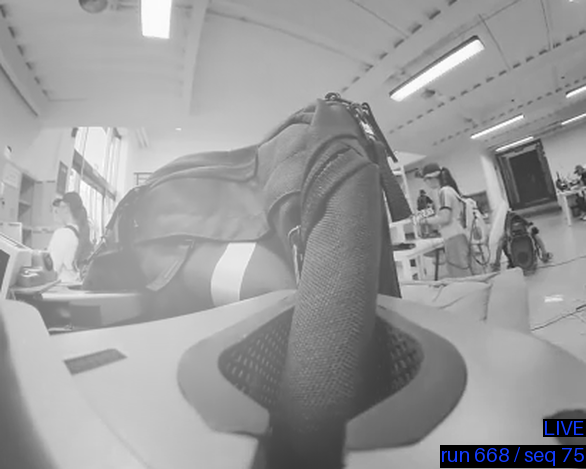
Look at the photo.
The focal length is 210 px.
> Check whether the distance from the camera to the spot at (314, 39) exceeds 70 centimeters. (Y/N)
Y
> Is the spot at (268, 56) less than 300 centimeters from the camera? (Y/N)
Y
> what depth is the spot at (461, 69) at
Depth: 182 centimeters.
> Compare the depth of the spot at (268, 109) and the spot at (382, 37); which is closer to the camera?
The spot at (382, 37) is closer.
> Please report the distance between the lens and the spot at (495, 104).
It's about 259 centimeters away.
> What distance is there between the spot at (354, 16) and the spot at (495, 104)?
It comes to 378 centimeters.
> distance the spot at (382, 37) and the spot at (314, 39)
About 73 centimeters, straight-line.
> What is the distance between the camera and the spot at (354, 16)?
Depth: 125 centimeters.
